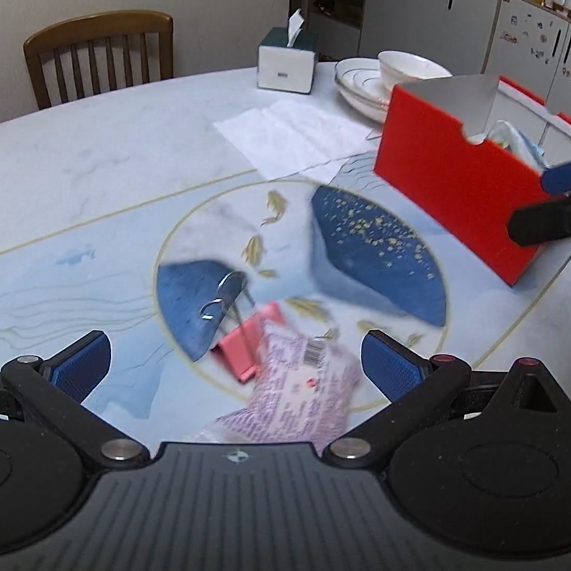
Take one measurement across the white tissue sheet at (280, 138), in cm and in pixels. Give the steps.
Actual size ~ 19.0 cm
Edge pixels: (221, 135), (370, 143)
Size in pixels = sqrt((370 - 221)**2 + (143 - 135)**2) = 149 px
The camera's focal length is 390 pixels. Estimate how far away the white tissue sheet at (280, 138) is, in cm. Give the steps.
Depth = focal length * actual size / size in pixels = 390 * 19.0 / 149 = 49.7 cm
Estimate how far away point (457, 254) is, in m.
0.333
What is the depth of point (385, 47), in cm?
226.3
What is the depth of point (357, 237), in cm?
34.8
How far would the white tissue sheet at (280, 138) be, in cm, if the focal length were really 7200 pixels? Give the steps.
Depth = focal length * actual size / size in pixels = 7200 * 19.0 / 149 = 918.1 cm
